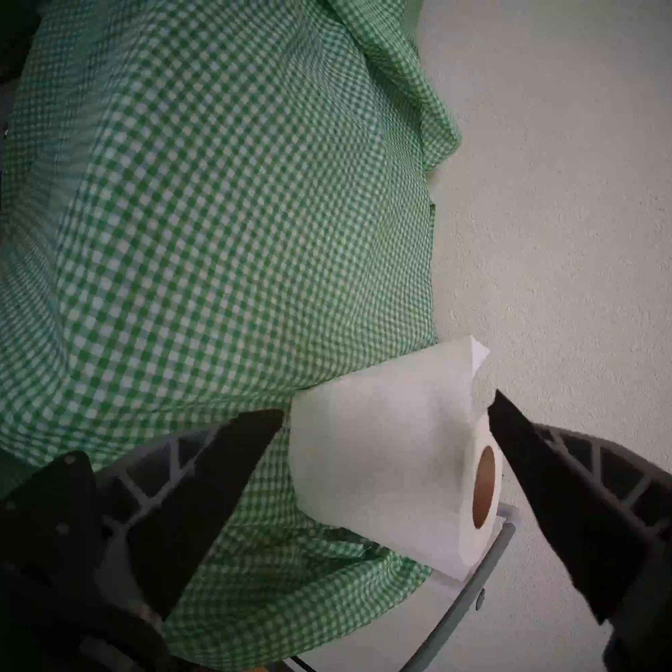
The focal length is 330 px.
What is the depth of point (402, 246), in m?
0.283
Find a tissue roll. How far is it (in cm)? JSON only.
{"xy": [401, 460], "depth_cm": 16.1}
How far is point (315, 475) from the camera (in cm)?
17.7
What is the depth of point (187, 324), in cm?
11.9
